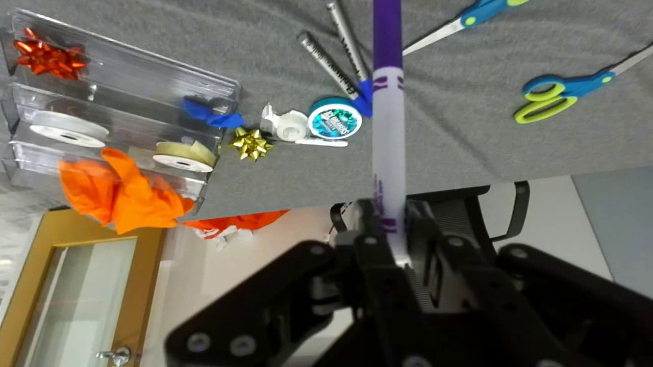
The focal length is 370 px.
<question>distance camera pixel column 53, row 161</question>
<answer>51 cm</answer>
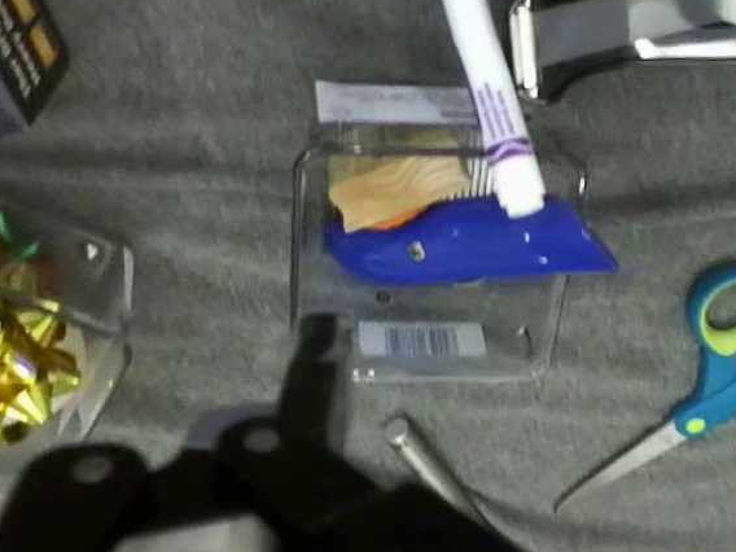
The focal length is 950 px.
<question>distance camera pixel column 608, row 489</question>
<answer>54 cm</answer>
